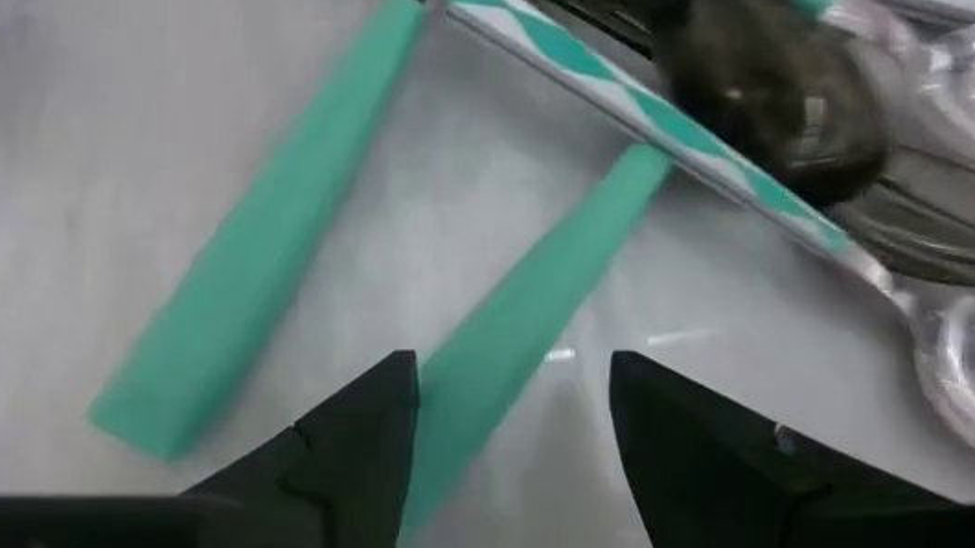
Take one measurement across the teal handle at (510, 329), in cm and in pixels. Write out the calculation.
Real size: about 1.6 cm
Opposite edges: (477, 306), (545, 354)
Apparent size = sqrt((545 - 477)^2 + (354 - 306)^2) = 83 px
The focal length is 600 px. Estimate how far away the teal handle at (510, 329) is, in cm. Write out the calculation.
Distance = focal length * real size / apparent size = 600 * 1.6 / 83 = 11.6 cm
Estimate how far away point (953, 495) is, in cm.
12.1
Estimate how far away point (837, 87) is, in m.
0.133
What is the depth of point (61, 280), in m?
0.124
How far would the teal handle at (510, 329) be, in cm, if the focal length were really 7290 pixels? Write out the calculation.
Distance = focal length * real size / apparent size = 7290 * 1.6 / 83 = 140.5 cm
